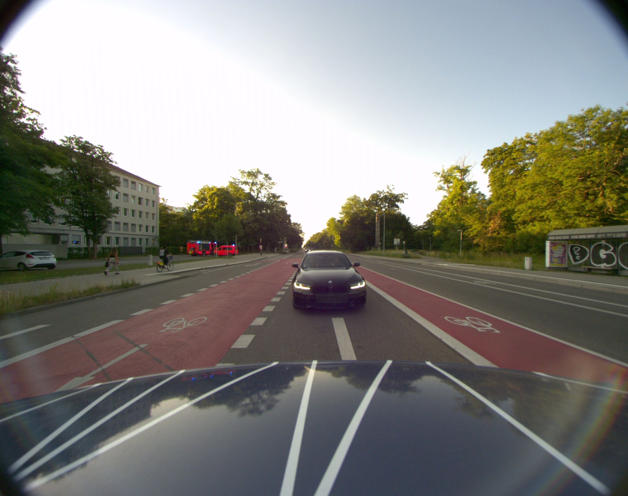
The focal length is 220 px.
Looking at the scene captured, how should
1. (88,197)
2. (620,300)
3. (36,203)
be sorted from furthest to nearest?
(88,197) → (36,203) → (620,300)

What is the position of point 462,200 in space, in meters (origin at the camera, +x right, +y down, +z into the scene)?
(31.21, -10.52, 46.78)

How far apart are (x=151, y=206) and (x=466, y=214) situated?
66969mm

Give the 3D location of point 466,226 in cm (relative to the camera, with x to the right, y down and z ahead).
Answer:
(2337, -364, 3409)

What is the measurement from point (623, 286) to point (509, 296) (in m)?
6.74

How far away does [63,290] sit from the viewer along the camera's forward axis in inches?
281

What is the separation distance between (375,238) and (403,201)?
15184 mm

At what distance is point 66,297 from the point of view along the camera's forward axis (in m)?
7.13

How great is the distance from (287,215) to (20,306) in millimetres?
52008

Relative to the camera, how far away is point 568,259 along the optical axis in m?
15.7

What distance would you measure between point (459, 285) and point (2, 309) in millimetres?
15075

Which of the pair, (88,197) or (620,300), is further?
(88,197)

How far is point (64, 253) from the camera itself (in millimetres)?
29883

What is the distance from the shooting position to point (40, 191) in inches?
558

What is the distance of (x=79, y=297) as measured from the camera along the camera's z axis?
7.44 meters

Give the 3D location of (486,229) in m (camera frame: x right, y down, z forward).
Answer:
(22.94, -2.73, 29.58)

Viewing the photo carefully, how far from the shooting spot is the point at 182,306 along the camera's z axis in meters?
6.69

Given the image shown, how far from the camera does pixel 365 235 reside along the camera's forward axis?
65.6m

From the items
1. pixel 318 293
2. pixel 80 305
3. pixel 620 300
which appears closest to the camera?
pixel 318 293

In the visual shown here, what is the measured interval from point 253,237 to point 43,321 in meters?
49.4

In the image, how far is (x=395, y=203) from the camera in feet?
214

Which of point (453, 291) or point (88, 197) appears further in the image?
point (88, 197)

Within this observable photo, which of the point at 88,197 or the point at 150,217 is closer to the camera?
the point at 88,197
